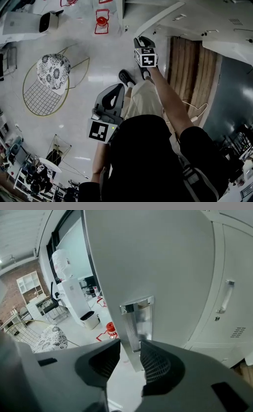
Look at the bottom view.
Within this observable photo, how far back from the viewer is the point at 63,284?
888 mm

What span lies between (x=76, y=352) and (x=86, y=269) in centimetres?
176.7

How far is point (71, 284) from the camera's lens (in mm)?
993

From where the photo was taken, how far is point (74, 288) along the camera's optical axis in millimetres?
1038

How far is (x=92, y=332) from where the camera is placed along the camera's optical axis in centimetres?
117.0

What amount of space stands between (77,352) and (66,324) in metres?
2.031

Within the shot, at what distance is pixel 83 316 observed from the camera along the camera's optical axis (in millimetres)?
1244

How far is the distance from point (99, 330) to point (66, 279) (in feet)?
3.199

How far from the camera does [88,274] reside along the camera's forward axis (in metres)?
1.386

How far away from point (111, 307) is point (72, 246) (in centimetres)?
213.6

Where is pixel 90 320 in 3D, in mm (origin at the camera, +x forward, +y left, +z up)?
(1194, 609, -164)

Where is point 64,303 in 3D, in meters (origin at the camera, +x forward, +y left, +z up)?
(1.148, 1.123, 0.112)

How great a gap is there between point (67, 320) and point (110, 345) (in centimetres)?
218.4

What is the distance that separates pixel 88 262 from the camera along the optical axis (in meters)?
1.210

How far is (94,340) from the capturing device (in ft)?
3.377

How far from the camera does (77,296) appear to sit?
1.120m

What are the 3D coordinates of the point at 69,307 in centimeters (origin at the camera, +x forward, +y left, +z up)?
(114.9, 102.1, 4.3)

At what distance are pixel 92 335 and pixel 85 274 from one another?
1.283 metres
